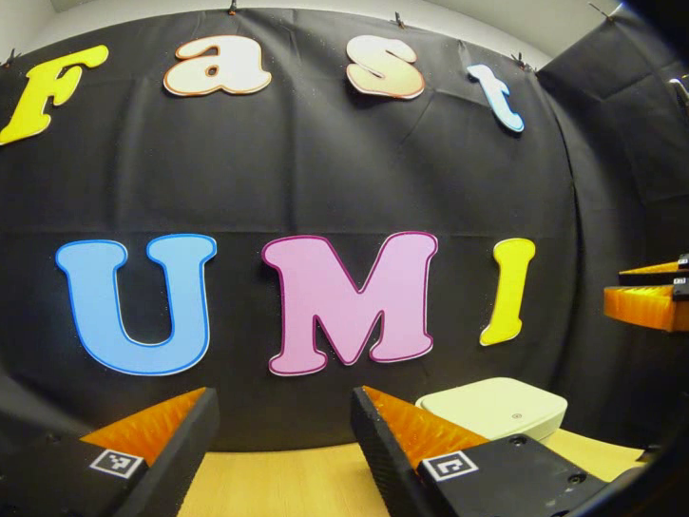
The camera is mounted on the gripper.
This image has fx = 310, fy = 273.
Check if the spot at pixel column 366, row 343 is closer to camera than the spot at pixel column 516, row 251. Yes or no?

Yes

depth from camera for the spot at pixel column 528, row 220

I'd estimate 685 mm.

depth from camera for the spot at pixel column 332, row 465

Depth: 567 mm.

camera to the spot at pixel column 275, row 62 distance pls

Around 510 mm.

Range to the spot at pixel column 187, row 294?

I'd say 464 mm.

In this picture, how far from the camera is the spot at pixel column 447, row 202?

About 620 mm.

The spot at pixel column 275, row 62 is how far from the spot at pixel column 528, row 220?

Approximately 735 mm.

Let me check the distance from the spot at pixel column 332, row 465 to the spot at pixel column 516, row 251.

approx 726 mm

